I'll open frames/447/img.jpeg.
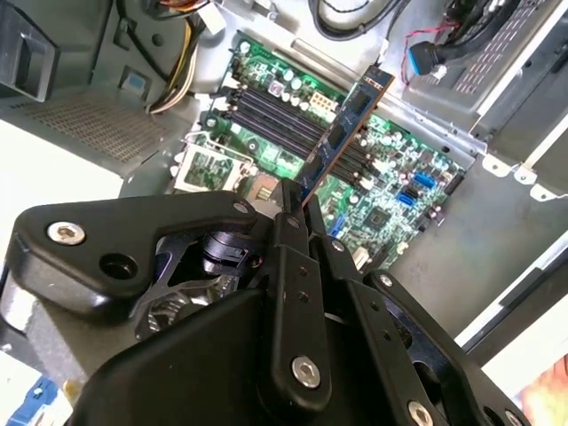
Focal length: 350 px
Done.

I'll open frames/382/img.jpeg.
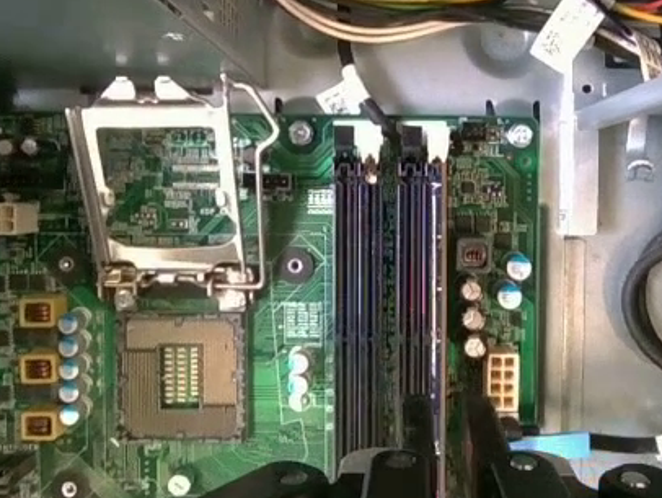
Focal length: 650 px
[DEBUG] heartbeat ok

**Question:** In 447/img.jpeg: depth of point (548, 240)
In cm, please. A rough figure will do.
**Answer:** 23

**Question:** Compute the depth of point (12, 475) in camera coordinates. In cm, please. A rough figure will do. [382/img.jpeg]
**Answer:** 23

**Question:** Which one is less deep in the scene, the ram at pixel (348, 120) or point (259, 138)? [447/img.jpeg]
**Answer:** ram at pixel (348, 120)

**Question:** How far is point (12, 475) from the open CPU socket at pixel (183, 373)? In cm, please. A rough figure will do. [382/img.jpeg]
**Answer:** 7

